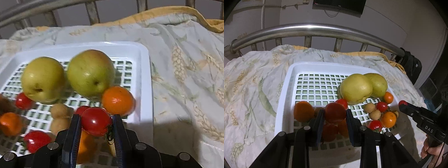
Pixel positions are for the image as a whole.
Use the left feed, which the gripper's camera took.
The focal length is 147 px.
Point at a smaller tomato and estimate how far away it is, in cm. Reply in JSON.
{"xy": [96, 121], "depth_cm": 11.3}
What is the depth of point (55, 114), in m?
0.182
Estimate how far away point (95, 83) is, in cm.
17.8
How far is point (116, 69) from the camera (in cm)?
24.9
